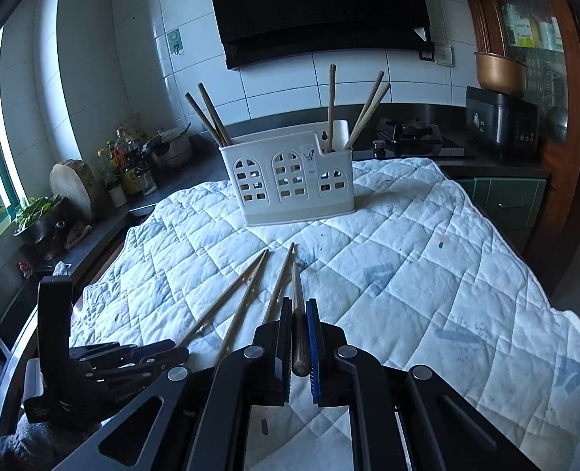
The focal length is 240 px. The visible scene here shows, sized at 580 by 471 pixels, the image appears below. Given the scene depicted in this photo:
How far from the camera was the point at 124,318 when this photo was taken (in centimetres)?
27.7

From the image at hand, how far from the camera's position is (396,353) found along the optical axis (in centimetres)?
18.5

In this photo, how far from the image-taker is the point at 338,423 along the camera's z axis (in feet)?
0.47

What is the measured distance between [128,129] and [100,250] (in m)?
0.72

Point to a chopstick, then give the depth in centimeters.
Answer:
(298,316), 11.2 centimeters

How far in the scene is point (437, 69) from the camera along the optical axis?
77.3 cm

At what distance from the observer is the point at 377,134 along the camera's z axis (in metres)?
0.87

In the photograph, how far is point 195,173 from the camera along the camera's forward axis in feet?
2.85

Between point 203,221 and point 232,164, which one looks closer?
point 232,164

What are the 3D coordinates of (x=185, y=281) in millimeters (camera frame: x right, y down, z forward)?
(-149, 65, 321)

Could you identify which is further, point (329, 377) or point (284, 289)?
point (284, 289)

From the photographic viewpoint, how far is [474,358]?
152mm

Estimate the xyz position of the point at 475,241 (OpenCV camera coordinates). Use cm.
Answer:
(26.1, 0.6, 27.0)

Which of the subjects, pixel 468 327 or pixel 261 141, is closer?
pixel 468 327

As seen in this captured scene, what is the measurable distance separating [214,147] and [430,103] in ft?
3.47

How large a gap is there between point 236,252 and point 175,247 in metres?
0.14

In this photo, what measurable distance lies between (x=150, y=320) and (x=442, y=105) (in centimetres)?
129.1

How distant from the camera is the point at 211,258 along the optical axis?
1.170 feet
